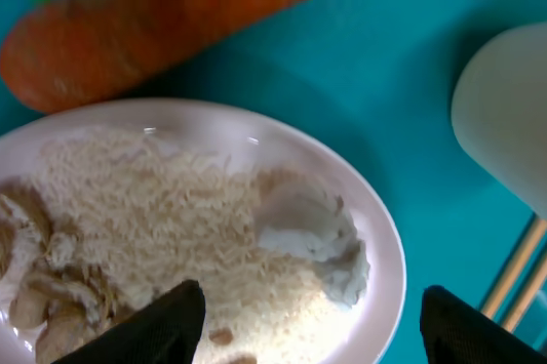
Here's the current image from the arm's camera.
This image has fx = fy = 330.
Lining the jaws up with the orange carrot requires a translation of 5.5cm left and 6.7cm up.
The lateral and vertical move bringing the gripper in line with the white bowl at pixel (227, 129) is 2.9cm left and 3.8cm up.
Along the tool axis, the orange carrot sits beyond the tool tip by 2.2cm.
The remaining forward travel before the fingers are even with the white bowl is 3.9cm.
